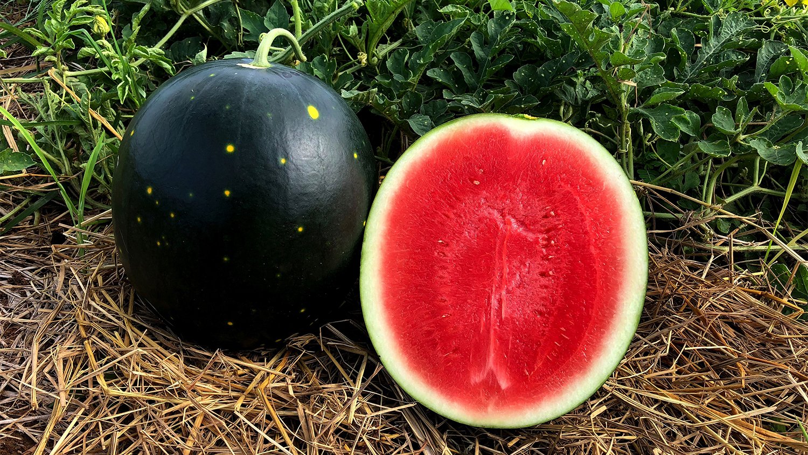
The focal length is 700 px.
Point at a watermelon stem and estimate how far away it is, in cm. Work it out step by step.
Position in the image: (268, 47)
Opposite edges: (252, 61), (297, 39)
Size in the image = √((297 − 252)² + (61 − 39)²) = 50 px
True size ≈ 4.5 cm
Distance = focal length × true size / size in the image = 700 × 4.5 / 50 = 63.0 cm
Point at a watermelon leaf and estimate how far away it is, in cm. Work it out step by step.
Position in the image: (662, 119)
Opposite edges: (634, 108), (680, 131)
Size in the image = √((680 − 634)² + (131 − 108)²) = 51 px
True size ≈ 5.2 cm
Distance = focal length × true size / size in the image = 700 × 5.2 / 51 = 71.4 cm
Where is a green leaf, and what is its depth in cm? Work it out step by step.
Position in the image: (718, 40)
Opposite edges: (683, 81), (745, 13)
Size in the image = √((745 − 683)² + (81 − 13)²) = 92 px
True size ≈ 9.7 cm
Distance = focal length × true size / size in the image = 700 × 9.7 / 92 = 73.8 cm
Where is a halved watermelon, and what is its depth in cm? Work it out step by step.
Position in the image: (502, 269)
Opposite edges: (481, 424), (524, 119)
Size in the image = √((524 − 481)² + (424 − 119)²) = 308 px
True size ≈ 27.7 cm
Distance = focal length × true size / size in the image = 700 × 27.7 / 308 = 63.0 cm
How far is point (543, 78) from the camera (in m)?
0.748
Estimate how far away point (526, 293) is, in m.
0.624
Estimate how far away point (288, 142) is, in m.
0.585
